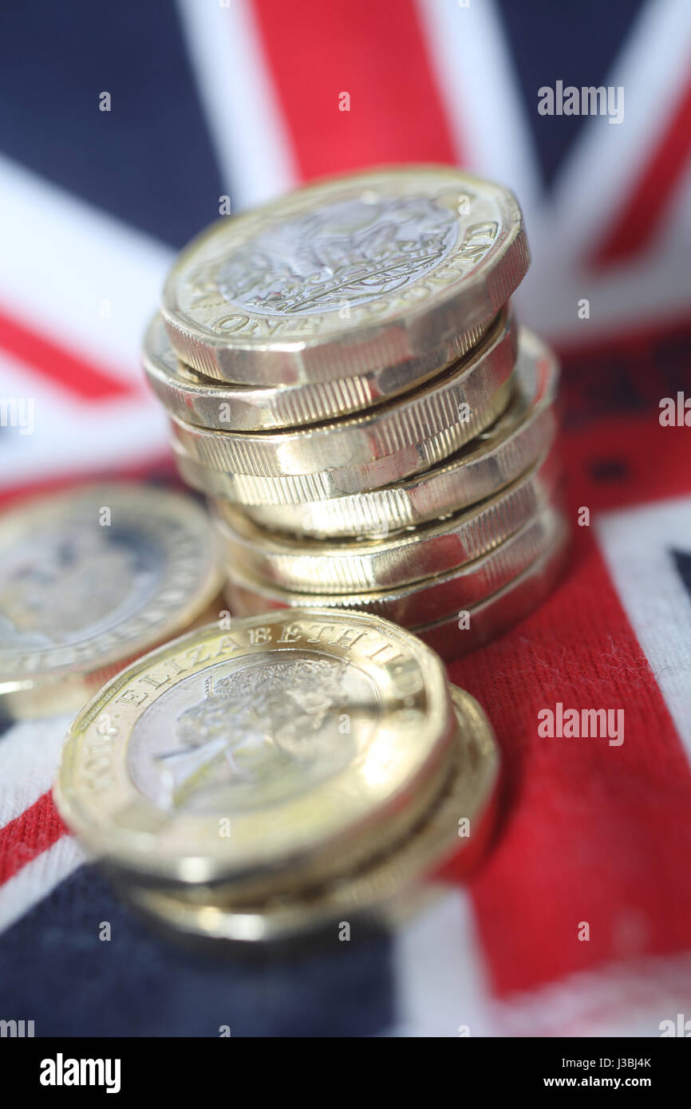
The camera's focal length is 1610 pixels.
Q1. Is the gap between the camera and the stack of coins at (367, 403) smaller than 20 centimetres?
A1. yes

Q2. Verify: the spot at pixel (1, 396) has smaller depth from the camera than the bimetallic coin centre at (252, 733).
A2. no

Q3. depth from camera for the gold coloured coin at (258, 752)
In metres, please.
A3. Roughly 0.092 metres.

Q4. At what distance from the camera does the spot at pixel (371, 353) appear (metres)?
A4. Maybe 0.094 metres.

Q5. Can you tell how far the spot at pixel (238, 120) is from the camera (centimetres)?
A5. The camera is 13.3 centimetres from the spot at pixel (238, 120).

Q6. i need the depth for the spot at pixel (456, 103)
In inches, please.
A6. Approximately 5.2 inches.

